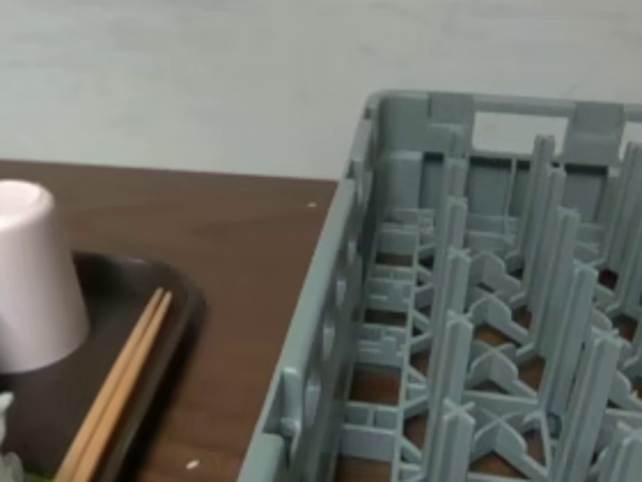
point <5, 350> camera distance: 36.5 cm.
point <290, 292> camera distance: 46.6 cm.
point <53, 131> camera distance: 63.4 cm.
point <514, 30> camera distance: 56.2 cm.
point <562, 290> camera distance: 39.0 cm.
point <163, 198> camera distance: 58.3 cm.
